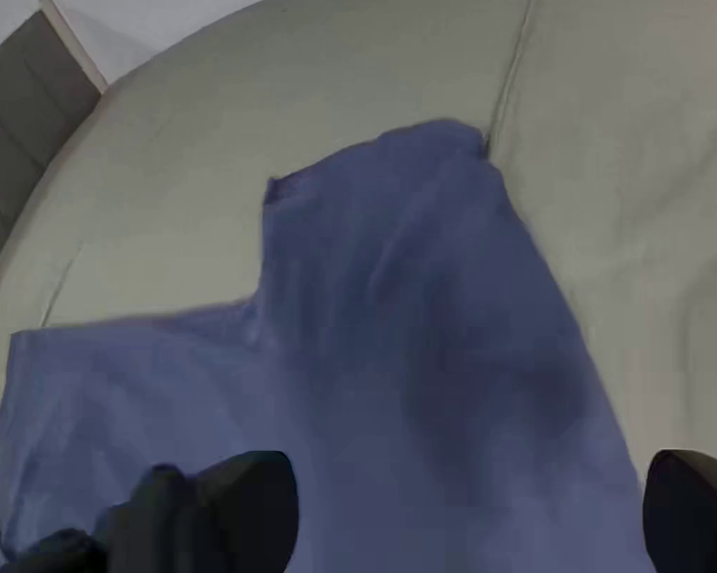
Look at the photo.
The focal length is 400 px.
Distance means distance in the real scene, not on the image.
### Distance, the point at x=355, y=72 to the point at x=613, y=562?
~0.453 meters

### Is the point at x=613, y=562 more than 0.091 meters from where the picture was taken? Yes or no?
Yes

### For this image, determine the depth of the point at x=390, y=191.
~0.276 meters

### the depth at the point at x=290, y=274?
~0.272 meters

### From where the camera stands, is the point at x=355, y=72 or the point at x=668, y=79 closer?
The point at x=668, y=79

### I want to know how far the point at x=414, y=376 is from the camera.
~0.202 meters

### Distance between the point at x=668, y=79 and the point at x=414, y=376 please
~0.322 meters

